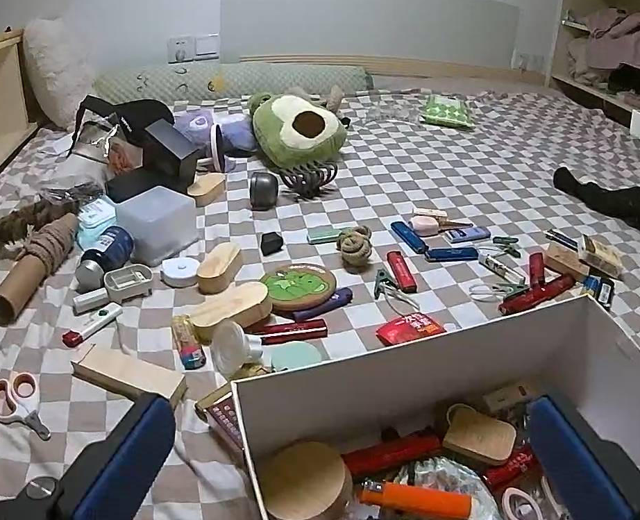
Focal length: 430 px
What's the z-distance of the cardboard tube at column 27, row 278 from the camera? Its depth is about 0.450 metres.
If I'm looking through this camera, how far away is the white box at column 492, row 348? It's roughly 0.313 metres from the lens.
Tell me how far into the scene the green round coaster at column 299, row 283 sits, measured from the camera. It's about 0.518 metres away.
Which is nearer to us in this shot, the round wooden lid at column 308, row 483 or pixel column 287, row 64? That would be the round wooden lid at column 308, row 483.
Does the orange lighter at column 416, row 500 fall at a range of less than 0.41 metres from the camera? yes
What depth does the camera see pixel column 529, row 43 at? Somewhere near 1.500 metres.
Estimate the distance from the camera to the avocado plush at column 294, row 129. Its depth is about 0.779 metres.
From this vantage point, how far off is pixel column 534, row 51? Close to 1.525 metres.
